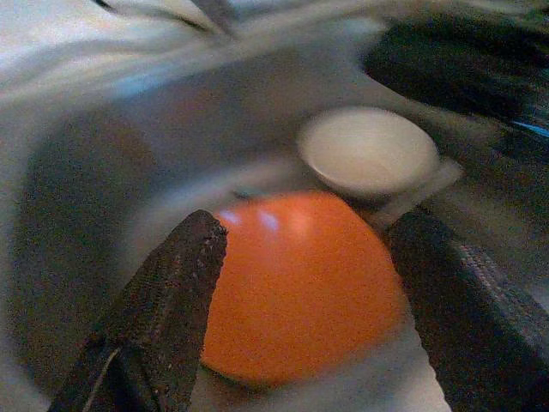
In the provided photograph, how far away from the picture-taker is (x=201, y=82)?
396 millimetres

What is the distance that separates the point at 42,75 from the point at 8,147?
0.14 meters

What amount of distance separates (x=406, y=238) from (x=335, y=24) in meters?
0.42

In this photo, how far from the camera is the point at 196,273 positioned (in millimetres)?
78

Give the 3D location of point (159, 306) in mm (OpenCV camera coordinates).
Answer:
(-22, 19, 65)

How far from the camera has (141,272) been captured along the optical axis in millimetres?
72

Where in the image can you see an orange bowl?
(300,282)

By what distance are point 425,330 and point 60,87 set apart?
433mm

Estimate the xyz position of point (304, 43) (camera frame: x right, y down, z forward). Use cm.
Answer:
(3.4, -20.0, 42.4)

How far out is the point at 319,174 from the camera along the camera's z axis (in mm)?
435

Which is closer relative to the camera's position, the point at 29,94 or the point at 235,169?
the point at 29,94

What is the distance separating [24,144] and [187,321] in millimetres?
320

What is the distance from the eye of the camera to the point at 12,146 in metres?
0.30

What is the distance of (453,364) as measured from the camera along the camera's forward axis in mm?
72

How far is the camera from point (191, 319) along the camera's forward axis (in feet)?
0.24

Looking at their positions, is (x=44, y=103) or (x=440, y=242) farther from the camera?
(x=44, y=103)

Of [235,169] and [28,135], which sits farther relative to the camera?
[235,169]

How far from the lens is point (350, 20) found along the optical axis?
1.453 feet
